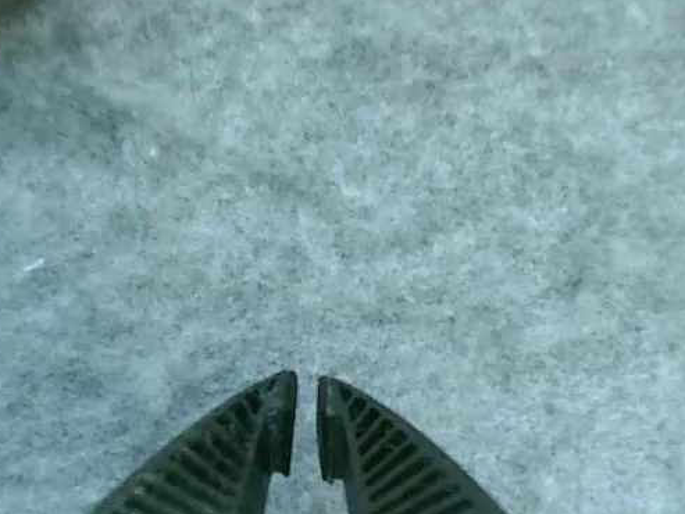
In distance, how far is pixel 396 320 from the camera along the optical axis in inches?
5.37

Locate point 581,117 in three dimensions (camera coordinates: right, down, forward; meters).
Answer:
(0.054, -0.031, 0.142)

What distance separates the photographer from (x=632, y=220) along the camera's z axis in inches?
5.43

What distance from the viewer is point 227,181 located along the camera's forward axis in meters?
0.142

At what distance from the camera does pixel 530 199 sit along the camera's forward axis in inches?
5.49

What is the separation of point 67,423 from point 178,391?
0.024 metres

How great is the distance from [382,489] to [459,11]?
108mm

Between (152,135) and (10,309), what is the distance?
4.9 centimetres

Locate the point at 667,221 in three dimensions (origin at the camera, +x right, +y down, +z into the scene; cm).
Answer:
(7.2, -0.8, 13.8)

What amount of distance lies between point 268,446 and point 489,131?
84 millimetres

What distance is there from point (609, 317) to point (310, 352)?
6.5cm

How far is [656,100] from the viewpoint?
0.142m

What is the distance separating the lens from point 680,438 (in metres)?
0.131

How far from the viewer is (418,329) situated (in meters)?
0.136

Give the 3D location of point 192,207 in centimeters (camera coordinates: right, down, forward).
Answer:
(-3.4, -1.1, 14.1)

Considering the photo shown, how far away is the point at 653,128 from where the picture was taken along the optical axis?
141 millimetres

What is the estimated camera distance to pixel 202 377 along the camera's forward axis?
0.444 ft

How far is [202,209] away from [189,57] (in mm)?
36
